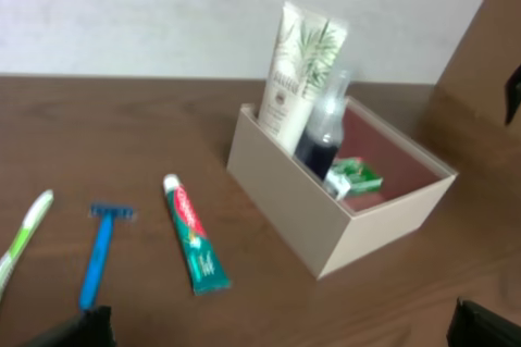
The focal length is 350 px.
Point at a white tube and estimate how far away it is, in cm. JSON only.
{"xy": [311, 36], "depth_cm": 32.0}
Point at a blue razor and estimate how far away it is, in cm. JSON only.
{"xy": [113, 212], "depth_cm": 34.6}
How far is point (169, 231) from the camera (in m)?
0.357
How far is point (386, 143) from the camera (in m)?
0.473
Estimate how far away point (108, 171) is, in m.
0.400
